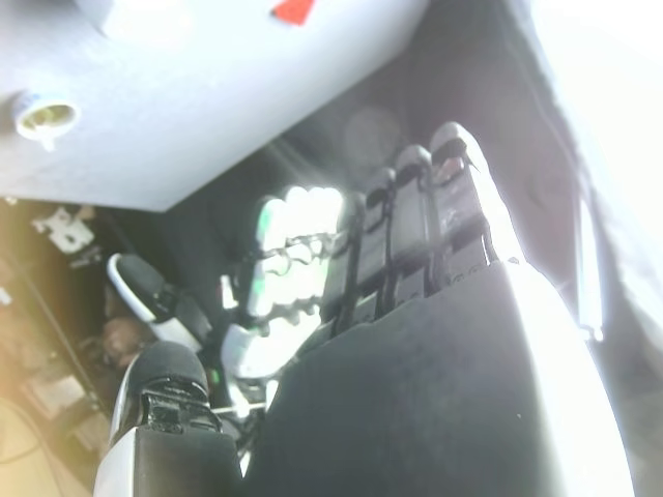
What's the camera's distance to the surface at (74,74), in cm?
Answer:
25.1
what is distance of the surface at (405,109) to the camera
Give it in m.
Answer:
0.740
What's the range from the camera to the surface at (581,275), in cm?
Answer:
52.6
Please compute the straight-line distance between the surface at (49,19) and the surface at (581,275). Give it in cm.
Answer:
65.1
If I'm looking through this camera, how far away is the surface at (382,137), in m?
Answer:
0.749
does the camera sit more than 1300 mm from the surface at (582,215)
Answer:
no
